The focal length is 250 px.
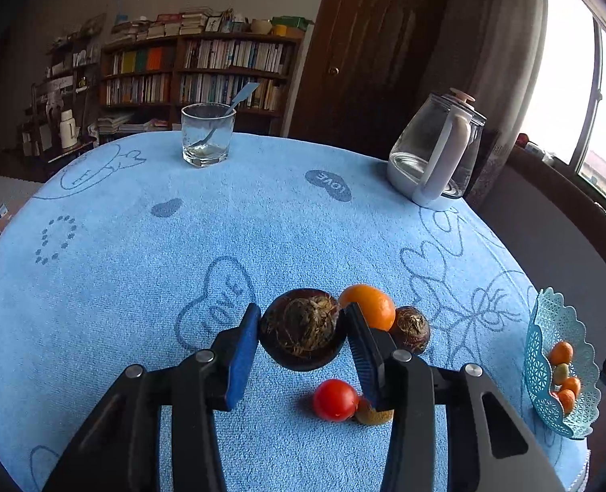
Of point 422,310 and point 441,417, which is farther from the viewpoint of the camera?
point 422,310

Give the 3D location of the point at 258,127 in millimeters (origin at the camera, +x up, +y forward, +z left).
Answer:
(817, 1542, 309)

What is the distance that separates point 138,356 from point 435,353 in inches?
8.74

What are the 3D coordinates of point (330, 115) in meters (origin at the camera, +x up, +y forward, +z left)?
(0.930, 1.581, -0.195)

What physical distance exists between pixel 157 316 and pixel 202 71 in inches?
67.31

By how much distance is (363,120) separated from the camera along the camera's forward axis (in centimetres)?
157.9

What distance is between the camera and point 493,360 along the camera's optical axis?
17.1 centimetres

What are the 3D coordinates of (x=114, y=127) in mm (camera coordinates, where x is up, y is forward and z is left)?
(934, 1352, 1489)

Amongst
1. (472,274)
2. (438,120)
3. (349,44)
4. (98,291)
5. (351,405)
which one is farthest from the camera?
(349,44)

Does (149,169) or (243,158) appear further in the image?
(243,158)

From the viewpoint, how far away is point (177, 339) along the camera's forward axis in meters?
0.136

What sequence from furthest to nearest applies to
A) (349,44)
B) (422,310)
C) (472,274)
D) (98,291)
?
1. (349,44)
2. (472,274)
3. (422,310)
4. (98,291)

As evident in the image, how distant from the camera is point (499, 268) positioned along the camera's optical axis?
11.38 inches

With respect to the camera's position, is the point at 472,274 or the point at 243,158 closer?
the point at 472,274

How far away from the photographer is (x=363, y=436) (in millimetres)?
117

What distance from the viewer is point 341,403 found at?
0.114m

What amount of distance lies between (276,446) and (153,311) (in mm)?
118

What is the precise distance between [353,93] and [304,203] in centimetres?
159.4

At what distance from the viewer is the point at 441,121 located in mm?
310

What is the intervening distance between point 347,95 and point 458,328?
5.629 feet

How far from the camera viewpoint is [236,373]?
0.236 ft

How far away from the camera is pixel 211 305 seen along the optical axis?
0.162m

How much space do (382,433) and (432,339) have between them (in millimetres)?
96
